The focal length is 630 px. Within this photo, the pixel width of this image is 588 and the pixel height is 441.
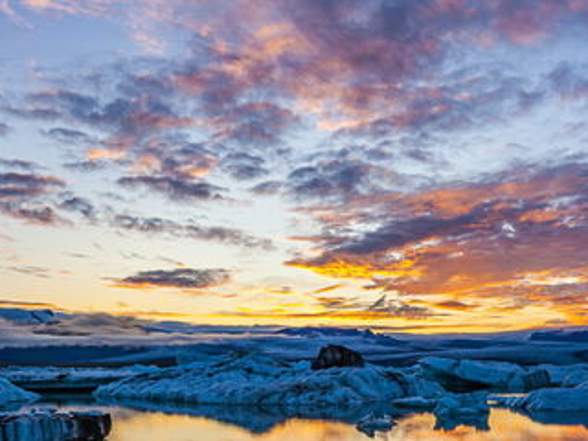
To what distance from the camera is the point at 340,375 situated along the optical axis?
4018 cm

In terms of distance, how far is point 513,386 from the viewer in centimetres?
5058

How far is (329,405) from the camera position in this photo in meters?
36.3

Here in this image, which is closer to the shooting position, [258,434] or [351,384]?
[258,434]

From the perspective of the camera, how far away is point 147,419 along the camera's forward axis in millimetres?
30205

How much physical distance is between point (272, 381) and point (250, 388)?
362 centimetres

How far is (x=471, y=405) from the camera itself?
100ft

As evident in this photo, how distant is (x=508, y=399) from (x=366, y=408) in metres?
10.1

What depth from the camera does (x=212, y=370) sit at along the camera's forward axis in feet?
164

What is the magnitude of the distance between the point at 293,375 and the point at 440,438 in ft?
88.8

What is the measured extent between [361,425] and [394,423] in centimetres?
255

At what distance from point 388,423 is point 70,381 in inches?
2072

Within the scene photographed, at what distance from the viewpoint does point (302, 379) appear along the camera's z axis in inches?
1566

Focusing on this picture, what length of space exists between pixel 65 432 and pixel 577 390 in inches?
958

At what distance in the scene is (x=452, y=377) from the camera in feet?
164

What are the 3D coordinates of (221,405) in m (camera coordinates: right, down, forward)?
(-4.66, 11.99, 40.72)

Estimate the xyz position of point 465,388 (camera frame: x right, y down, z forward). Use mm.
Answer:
(14005, 13807, 51222)

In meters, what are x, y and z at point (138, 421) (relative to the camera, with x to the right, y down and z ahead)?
(-7.14, 9.34, 29.20)

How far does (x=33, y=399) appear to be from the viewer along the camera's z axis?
42.7 m
